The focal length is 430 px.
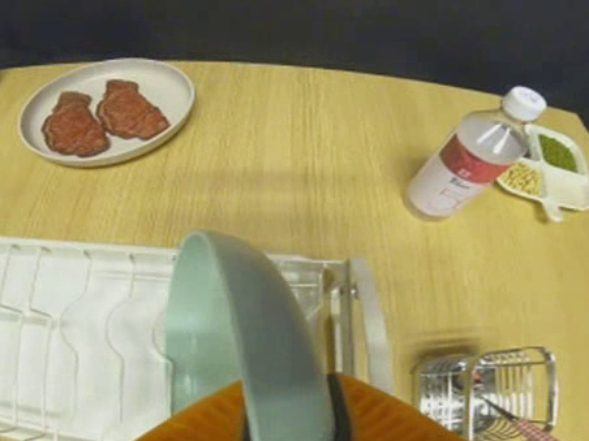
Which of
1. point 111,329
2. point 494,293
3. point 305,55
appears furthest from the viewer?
point 305,55

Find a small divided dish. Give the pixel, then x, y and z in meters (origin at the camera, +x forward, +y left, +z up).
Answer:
(551, 169), at (0.445, -0.309, 0.073)

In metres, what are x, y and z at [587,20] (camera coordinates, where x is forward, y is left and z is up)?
(0.395, -0.378, 0.301)

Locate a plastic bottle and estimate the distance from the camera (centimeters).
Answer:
[469, 158], 30.4 centimeters

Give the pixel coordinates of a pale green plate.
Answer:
(245, 347)

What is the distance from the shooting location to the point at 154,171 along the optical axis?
39.0 cm

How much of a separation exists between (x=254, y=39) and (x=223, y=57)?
5.1 centimetres

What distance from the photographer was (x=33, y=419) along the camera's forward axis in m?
0.256

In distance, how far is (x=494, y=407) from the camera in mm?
293

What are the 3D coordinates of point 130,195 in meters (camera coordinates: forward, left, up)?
(0.373, 0.150, 0.027)

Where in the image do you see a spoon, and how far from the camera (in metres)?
(538, 437), 0.232 metres

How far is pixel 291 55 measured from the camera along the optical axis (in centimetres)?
50.3

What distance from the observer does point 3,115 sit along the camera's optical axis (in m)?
0.401

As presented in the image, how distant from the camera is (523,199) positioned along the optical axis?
43.8 cm

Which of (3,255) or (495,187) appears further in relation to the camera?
(495,187)

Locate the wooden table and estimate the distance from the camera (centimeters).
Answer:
(284,154), 42.1 centimeters

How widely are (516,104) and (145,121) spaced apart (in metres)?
0.333

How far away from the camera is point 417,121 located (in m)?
0.472

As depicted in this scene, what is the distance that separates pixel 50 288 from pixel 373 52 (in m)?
0.470

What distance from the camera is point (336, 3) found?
42.9 centimetres

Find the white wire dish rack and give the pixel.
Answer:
[11, 347]

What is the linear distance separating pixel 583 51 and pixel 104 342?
2.235 ft

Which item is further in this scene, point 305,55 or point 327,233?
point 305,55
